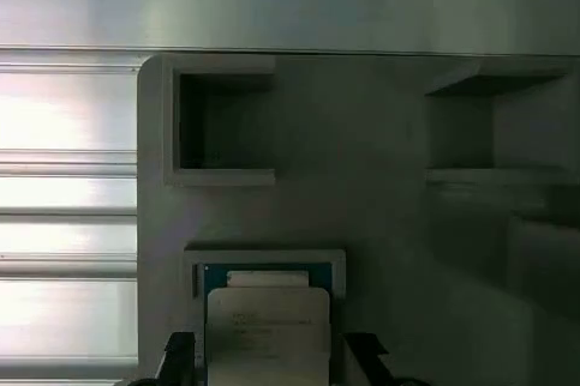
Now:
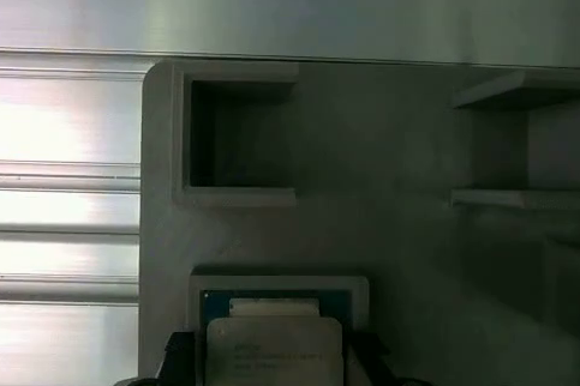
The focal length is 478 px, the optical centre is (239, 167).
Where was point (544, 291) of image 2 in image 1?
[508, 262]
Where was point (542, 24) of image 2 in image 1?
[504, 16]
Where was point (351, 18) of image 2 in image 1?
[328, 12]
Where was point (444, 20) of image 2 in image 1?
[415, 14]
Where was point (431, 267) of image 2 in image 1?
[405, 241]
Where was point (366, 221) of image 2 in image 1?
[345, 199]
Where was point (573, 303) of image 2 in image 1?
[533, 271]
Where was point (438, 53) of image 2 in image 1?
[410, 44]
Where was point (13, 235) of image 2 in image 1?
[17, 218]
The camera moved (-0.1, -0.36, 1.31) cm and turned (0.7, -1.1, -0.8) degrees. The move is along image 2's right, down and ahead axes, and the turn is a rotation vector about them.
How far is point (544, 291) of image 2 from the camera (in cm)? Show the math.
Same point in image 1: (508, 262)
Lens distortion: small
Without the rotation = (508, 262) rotated by (-0.7, 1.1, 0.8) degrees = (520, 273)
Shift in x = 520 - 544 = -24 px
Pixels from centre = 520 - 239 = 281 px
Depth = (focal length * move right - pixels from centre * move ahead) / shift = (478 * (-0.1) - 281 * 1.31) / (-24) = (-47.8 - 368.11) / (-24) = -415.91 / (-24) = 17.3 cm
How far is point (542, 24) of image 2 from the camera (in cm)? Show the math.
Same point in image 1: (504, 16)
Lens distortion: small
Without the rotation = (504, 16) rotated by (-0.7, 1.1, 0.8) degrees = (517, 25)
Shift in x = 517 - 542 = -25 px
Pixels from centre = 517 - 239 = 278 px
Depth = (focal length * move right - pixels from centre * move ahead) / shift = (478 * (-0.1) - 278 * 1.31) / (-25) = (-47.8 - 364.18) / (-25) = -411.98 / (-25) = 16.5 cm
